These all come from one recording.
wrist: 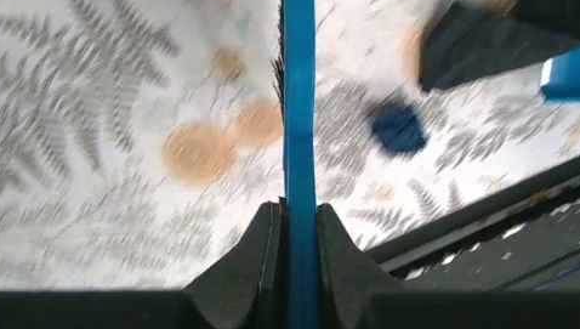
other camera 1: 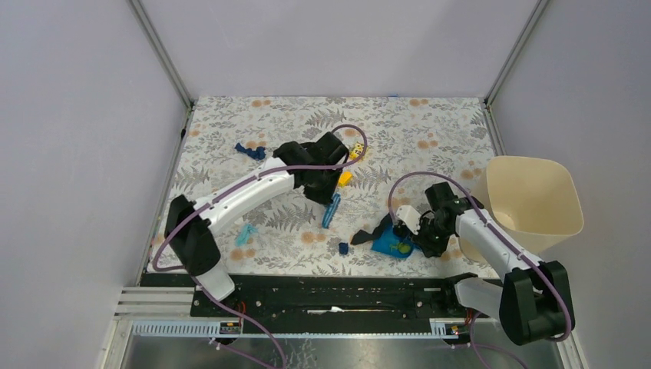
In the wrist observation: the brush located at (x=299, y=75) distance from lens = 14.8 cm
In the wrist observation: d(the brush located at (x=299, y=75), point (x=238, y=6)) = 13.1 cm
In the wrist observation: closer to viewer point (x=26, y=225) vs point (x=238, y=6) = point (x=238, y=6)
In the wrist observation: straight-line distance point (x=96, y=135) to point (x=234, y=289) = 23.3 cm
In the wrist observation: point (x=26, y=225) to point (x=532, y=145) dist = 31.3 cm
